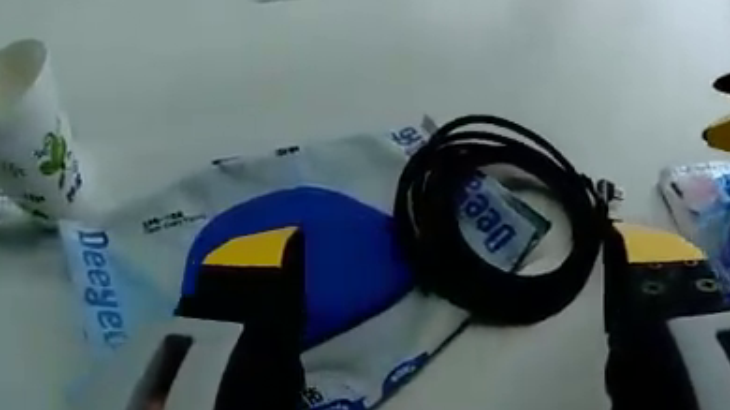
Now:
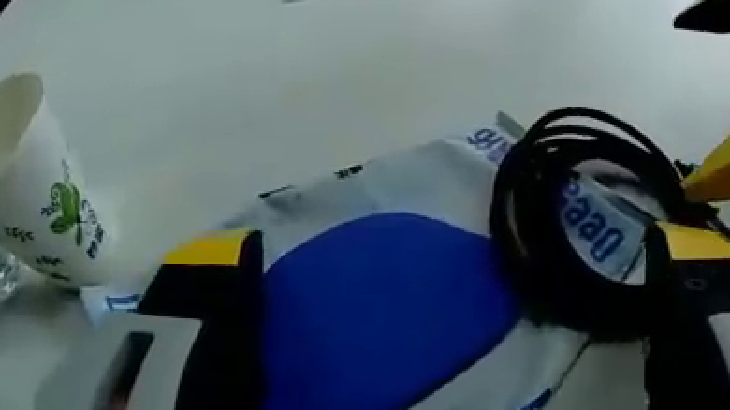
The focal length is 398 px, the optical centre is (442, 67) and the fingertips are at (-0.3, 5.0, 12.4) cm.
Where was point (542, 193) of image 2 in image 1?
[444, 187]
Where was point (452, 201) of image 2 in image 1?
[366, 184]
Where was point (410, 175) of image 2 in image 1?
[336, 159]
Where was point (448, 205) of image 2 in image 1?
[362, 186]
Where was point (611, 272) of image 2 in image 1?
[500, 262]
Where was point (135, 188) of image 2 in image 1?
[114, 145]
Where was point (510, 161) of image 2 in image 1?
[417, 157]
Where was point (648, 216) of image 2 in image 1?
[541, 218]
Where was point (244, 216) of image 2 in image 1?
[197, 177]
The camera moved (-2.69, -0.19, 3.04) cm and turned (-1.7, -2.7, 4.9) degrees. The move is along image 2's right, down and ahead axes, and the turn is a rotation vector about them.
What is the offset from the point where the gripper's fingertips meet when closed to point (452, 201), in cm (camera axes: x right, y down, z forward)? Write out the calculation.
Match in image 1: (366, 184)
Lens distortion: small
Without the rotation = (366, 184) rotated by (1.7, 2.7, -4.9) degrees = (395, 176)
Disparity in x = 395 − 452 = -57 px
Pixels from centre = 395 − 442 = -47 px
Depth = (focal length × move right − pixels from centre × move ahead) ÷ disparity = (398 × (-2.69) − (-47) × 3.04) ÷ (-57) = (-1070.62 − (-142.88)) ÷ (-57) = -927.74 ÷ (-57) = 16.3 cm
Right of the camera ≈ 0.4 cm
Down from the camera ≈ 5.7 cm
Offset = (right, down, depth) − fingertips = (0.4, 5.7, 16.3) − (-0.3, 5.0, 12.4) = (0.7, 0.7, 3.9) cm
Would the fingertips close on that exact spot? no
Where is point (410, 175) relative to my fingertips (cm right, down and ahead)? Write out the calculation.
Match in image 1: (336, 159)
Lens distortion: too large to triangulate
Depth by eye ≈ 17.1 cm
Right of the camera = (x − centre x) × depth ÷ focal length = (410 − 442) × 17.1 ÷ 398 = -1.4 cm
Down from the camera = (y − centre y) × depth ÷ focal length = (175 − 67) × 17.1 ÷ 398 = 4.6 cm
Offset = (right, down, depth) − fingertips = (-1.4, 4.6, 17.1) − (-0.3, 5.0, 12.4) = (-1.1, -0.4, 4.7) cm
Would the fingertips close on that exact spot? no
